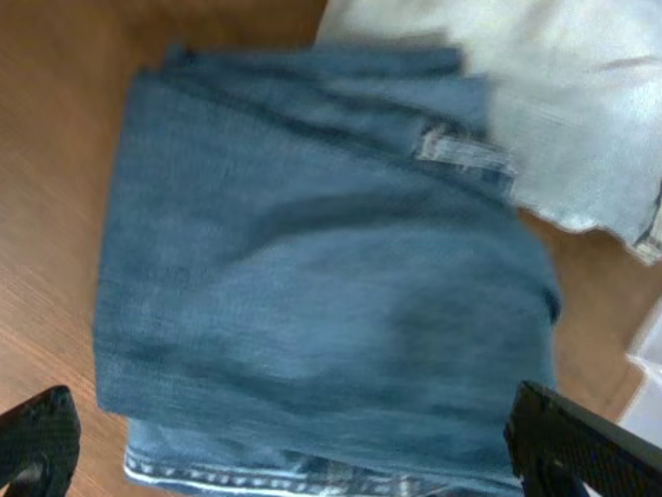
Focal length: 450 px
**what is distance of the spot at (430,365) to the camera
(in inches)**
Roughly 10.4 inches from the viewpoint.

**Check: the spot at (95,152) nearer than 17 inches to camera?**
yep

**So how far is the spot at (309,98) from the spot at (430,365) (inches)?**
~6.8 inches

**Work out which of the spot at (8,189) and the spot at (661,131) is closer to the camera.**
The nearer one is the spot at (8,189).

